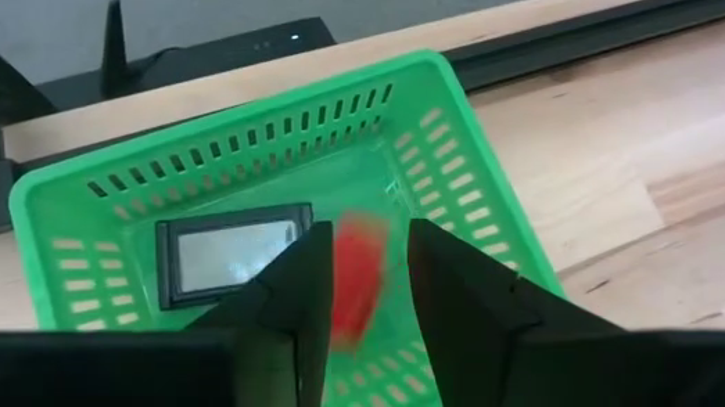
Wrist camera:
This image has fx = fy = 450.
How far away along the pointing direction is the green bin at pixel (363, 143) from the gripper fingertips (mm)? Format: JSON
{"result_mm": 105}
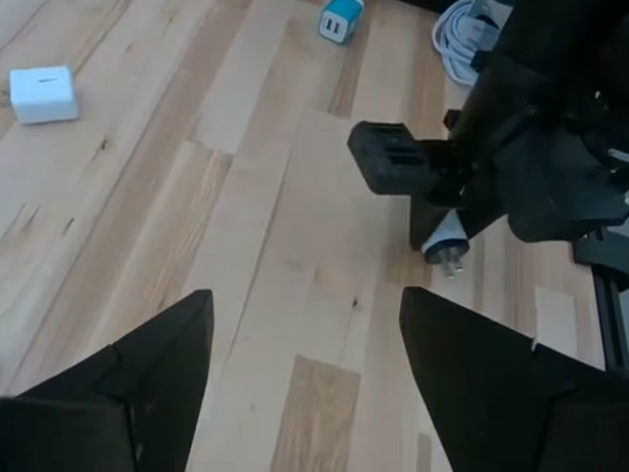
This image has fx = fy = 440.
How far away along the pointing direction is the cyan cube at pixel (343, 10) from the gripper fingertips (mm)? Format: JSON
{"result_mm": 402}
